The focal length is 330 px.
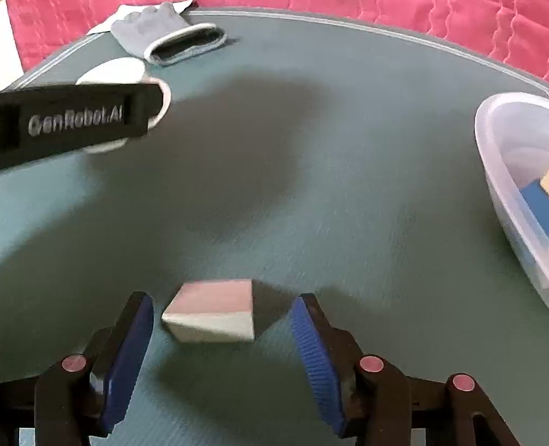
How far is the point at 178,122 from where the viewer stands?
21.1 cm

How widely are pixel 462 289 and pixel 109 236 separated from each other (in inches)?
6.79

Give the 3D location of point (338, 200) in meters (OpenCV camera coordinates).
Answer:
(0.033, -0.011, 0.167)

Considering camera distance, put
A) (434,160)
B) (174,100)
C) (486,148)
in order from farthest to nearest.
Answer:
(174,100) > (434,160) > (486,148)

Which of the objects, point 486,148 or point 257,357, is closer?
point 257,357

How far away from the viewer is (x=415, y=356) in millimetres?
116

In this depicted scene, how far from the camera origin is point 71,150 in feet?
0.233

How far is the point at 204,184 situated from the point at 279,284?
0.231ft

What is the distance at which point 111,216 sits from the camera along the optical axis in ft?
0.518

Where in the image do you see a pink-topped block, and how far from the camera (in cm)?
[212,315], 11.1 cm

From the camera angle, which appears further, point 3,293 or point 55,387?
point 3,293

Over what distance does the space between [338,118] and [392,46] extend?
0.589 ft

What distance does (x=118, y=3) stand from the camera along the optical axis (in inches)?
17.10

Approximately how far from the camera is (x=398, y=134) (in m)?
0.206

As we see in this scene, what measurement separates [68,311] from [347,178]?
156 millimetres

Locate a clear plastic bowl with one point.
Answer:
[509, 194]

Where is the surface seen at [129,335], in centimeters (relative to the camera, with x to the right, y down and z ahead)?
(-4.1, 3.3, 8.5)

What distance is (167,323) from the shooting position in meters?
0.113

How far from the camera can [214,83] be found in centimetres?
24.8
